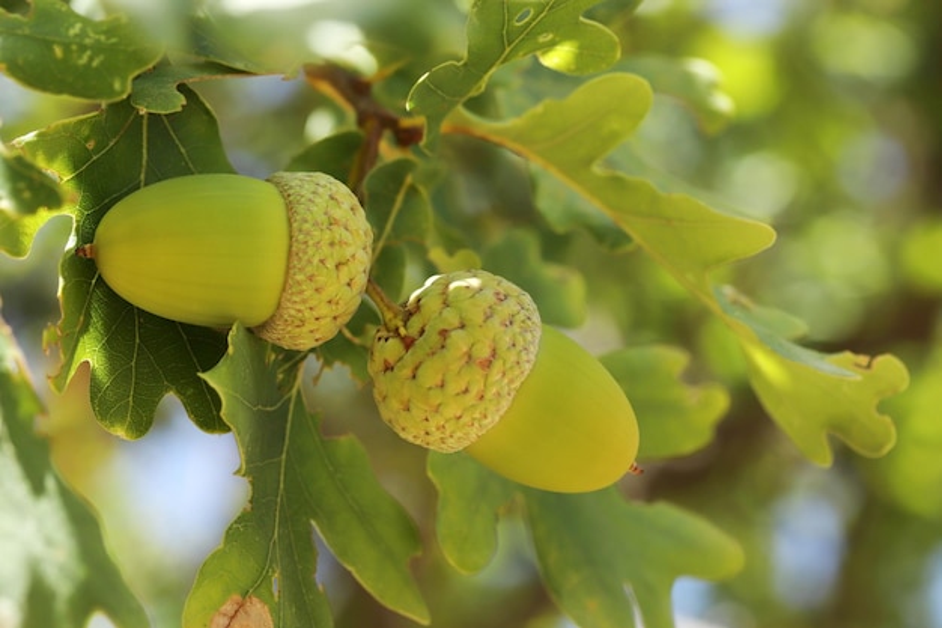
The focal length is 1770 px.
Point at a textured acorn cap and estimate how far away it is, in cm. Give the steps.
Position in the image: (455, 359)
Edges: (399, 434), (512, 283)
Apparent size = sqrt((512 - 399)^2 + (434 - 283)^2) = 189 px
Real size: about 1.9 cm
Depth = focal length * real size / apparent size = 1770 * 1.9 / 189 = 17.8 cm
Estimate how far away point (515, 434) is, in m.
0.180
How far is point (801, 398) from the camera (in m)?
0.210
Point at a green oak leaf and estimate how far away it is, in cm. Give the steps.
Position in the image: (695, 259)
Edges: (542, 106), (885, 449)
Apparent size = sqrt((885 - 542)^2 + (449 - 106)^2) = 485 px
Real size: about 5.7 cm
Depth = focal length * real size / apparent size = 1770 * 5.7 / 485 = 20.8 cm
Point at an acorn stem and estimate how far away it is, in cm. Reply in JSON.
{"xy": [387, 309], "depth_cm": 18.1}
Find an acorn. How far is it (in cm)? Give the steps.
Position in the image: (240, 253)
Edges: (80, 247), (369, 262)
Apparent size = sqrt((369 - 80)^2 + (262 - 247)^2) = 289 px
Real size: about 2.8 cm
Depth = focal length * real size / apparent size = 1770 * 2.8 / 289 = 17.1 cm
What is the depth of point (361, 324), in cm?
19.6
